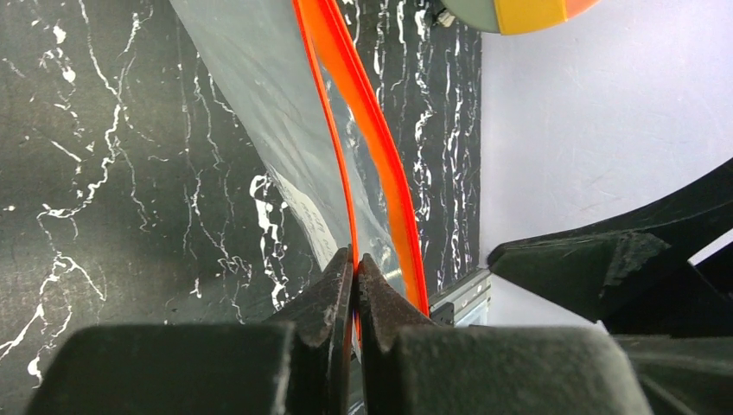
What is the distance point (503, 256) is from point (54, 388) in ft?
0.556

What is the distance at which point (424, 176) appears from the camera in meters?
0.565

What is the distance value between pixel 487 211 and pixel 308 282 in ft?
1.667

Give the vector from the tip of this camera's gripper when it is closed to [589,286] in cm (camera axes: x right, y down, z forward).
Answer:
(11.4, 1.8, 3.2)

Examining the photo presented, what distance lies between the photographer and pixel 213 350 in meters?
0.033

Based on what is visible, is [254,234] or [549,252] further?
[254,234]

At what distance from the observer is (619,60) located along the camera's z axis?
0.610 m

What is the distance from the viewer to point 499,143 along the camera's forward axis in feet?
2.453

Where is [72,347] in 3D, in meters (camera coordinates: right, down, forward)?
(-0.026, 0.012, 0.033)

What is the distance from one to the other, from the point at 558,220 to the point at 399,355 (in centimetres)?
76.3

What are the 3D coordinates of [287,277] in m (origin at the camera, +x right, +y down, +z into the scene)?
(-0.070, 0.064, 0.361)

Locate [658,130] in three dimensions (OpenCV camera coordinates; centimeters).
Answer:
(47.7, -13.0, 59.0)

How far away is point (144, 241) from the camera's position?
25.6 centimetres

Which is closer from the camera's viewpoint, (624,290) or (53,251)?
(624,290)

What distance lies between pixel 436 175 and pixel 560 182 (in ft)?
0.874

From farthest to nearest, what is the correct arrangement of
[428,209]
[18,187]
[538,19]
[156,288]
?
[428,209]
[538,19]
[156,288]
[18,187]

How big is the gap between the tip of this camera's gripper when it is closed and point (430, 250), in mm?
459

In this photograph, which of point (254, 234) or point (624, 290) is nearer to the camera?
point (624, 290)

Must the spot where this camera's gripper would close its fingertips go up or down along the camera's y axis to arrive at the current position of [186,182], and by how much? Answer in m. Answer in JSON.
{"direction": "up", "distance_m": 0.040}

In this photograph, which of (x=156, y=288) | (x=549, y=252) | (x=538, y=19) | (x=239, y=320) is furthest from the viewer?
(x=538, y=19)

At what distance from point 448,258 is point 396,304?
582mm

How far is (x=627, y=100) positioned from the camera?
610 millimetres

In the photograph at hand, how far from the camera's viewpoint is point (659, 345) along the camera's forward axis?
0.443ft

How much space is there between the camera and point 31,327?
0.211m

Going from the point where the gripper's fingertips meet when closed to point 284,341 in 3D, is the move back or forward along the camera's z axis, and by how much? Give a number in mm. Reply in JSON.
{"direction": "back", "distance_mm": 114}

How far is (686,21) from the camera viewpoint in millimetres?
554

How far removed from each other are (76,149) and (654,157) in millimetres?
751
